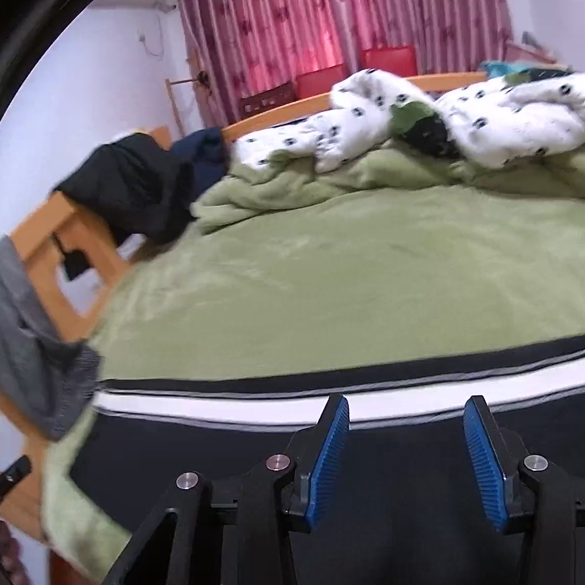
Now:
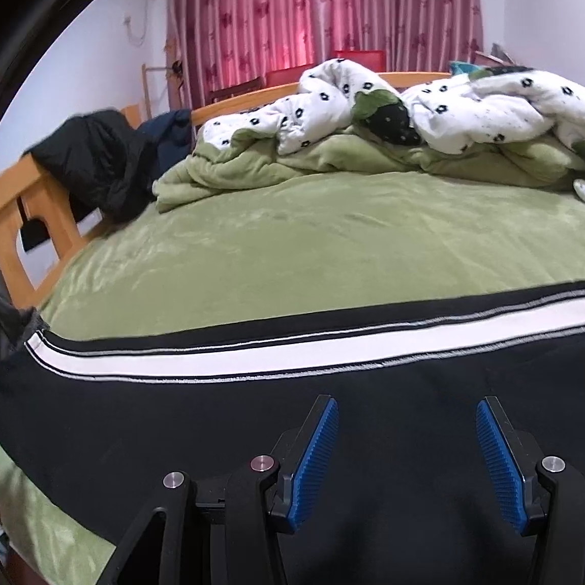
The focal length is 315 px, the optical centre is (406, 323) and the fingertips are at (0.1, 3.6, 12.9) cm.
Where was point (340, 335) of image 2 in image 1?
[388, 388]
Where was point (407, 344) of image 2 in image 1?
[452, 399]
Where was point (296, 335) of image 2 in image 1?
[347, 387]
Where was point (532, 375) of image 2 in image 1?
[568, 431]
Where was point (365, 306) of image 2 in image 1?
[412, 359]
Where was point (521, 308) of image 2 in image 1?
[564, 359]
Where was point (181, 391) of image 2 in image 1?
[245, 437]
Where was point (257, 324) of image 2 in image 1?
[311, 374]
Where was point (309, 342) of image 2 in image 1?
[360, 395]
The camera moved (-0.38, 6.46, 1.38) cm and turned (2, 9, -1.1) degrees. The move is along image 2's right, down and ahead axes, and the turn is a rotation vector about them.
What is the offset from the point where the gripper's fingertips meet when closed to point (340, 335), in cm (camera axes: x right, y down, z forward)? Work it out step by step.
Match in image 1: (388, 388)
Lens distortion: small
With the camera's turn undone = (388, 388) rotated by (-2, -9, 1.1) degrees = (336, 400)
Disparity in y = 400 - 335 = 65 px
Pixels from centre = 400 - 323 = 77 px
Depth = (focal length * move down - pixels from centre * move ahead) / disparity = (315 * 6.46 - 77 * 1.38) / 65 = (2034.9 - 106.26) / 65 = 1928.64 / 65 = 29.7 cm
Right of the camera = (x - centre x) * depth / focal length = (340 - 406) * 29.7 / 315 = -6.2 cm
Down from the camera = (y - centre y) * depth / focal length = (335 - 323) * 29.7 / 315 = 1.1 cm
From the fingertips = (right, down, depth) - fingertips = (-6.2, 1.1, 29.7) - (0.1, 3.6, 12.9) = (-6.3, -2.5, 16.8) cm
Between the fingers? no
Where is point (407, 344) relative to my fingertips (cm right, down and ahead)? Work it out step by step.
Match in image 1: (452, 399)
Lens distortion: small
With the camera's turn undone = (452, 399) rotated by (-2, -9, 1.1) degrees = (401, 410)
Disparity in y = 410 - 344 = 66 px
Pixels from centre = 410 - 323 = 87 px
Depth = (focal length * move down - pixels from centre * move ahead) / disparity = (315 * 6.46 - 87 * 1.38) / 66 = (2034.9 - 120.06) / 66 = 1914.84 / 66 = 29.0 cm
Right of the camera = (x - centre x) * depth / focal length = (407 - 406) * 29.0 / 315 = 0.1 cm
Down from the camera = (y - centre y) * depth / focal length = (344 - 323) * 29.0 / 315 = 1.9 cm
From the fingertips = (right, down, depth) - fingertips = (0.1, 1.9, 29.0) - (0.1, 3.6, 12.9) = (0.0, -1.7, 16.1) cm
Between the fingers? no
